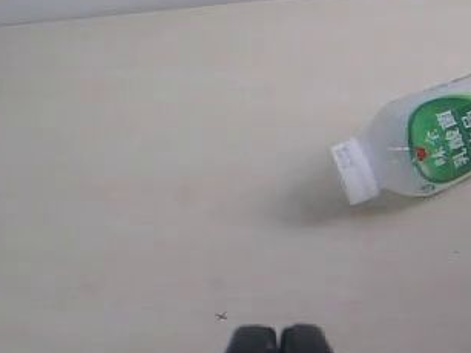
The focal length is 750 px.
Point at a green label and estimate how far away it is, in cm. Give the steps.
Pixel: (457, 131)
Endpoints: (463, 95), (463, 174)
Size in the image = 174 − 95 = 79 px
Physical size ≈ 4.8 cm
Depth = focal length × physical size ÷ size in the image = 750 × 4.8 ÷ 79 = 45.6 cm
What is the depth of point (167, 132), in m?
0.654
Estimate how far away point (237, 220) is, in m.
0.539
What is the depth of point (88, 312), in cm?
51.9
